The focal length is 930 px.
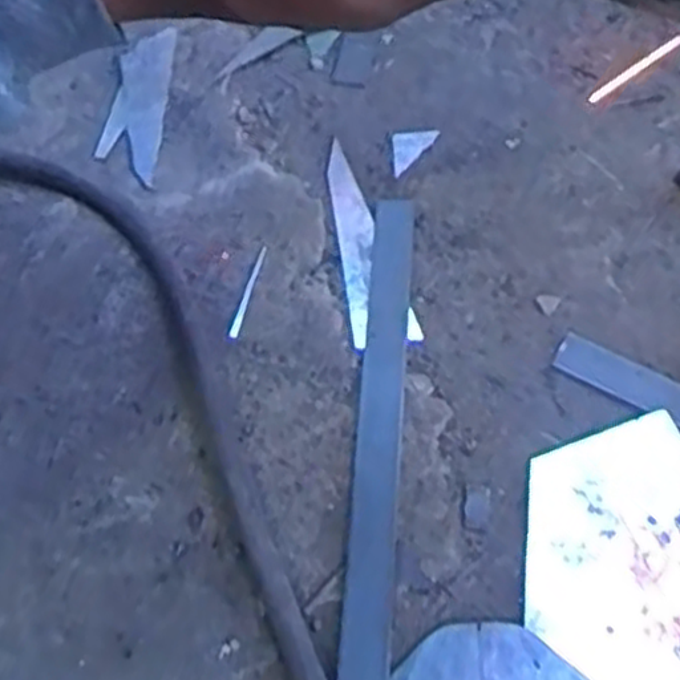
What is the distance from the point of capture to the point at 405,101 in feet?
2.03

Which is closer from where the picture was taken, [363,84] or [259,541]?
[259,541]

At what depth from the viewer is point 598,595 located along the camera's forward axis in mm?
442

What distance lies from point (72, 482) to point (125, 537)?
0.145ft

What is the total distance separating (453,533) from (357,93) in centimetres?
31.2

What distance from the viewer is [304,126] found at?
2.020ft

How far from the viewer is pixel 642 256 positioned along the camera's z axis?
544 millimetres

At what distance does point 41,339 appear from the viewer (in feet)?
1.79

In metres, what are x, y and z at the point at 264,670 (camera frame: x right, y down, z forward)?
(-0.035, 0.155, 0.441)

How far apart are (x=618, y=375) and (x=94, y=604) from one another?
29.6 centimetres

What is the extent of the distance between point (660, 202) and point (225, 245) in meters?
0.27

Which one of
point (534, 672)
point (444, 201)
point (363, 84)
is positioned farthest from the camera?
point (363, 84)

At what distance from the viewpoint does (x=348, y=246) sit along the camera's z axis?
560 millimetres

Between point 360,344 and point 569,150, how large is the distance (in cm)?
19.2

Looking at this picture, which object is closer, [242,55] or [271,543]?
[271,543]

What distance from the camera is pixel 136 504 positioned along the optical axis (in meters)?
0.49

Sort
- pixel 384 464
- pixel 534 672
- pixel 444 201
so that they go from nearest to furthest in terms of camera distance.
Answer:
pixel 534 672
pixel 384 464
pixel 444 201

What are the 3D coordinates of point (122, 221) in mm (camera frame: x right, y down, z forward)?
(-135, -74, 584)

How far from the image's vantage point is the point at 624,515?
1.514 feet

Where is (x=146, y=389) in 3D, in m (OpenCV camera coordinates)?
(-0.107, 0.028, 0.523)

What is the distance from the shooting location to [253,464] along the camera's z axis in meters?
0.49

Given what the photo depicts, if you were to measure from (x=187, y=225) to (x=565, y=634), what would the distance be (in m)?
0.32

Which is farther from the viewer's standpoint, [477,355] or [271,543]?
[477,355]
